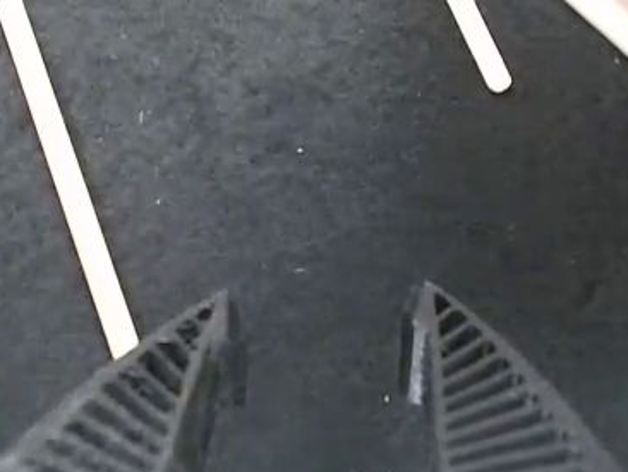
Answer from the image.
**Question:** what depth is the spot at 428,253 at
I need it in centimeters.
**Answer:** 18 cm

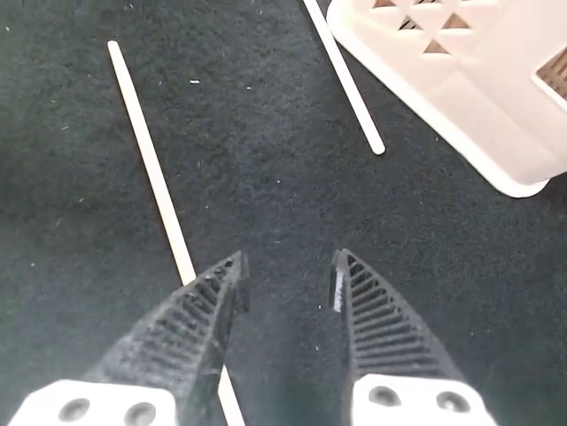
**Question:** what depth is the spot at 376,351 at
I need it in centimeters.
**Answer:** 9 cm

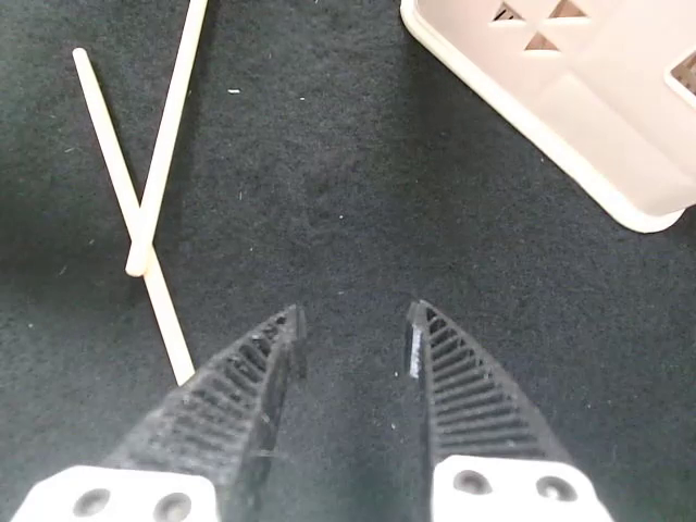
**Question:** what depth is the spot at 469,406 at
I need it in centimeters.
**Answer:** 9 cm

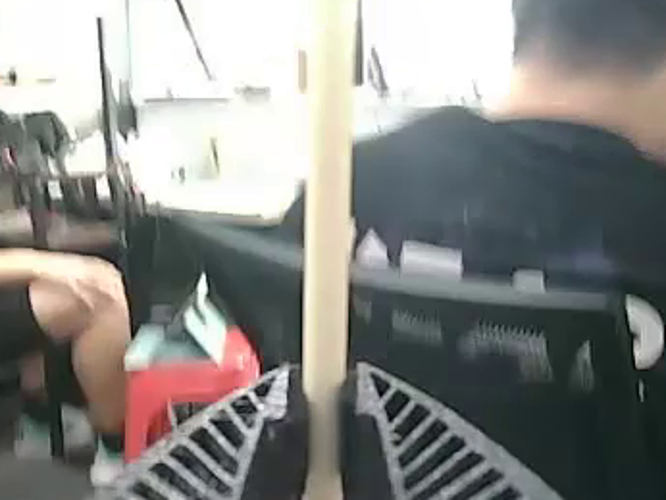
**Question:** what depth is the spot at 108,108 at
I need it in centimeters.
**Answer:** 221 cm

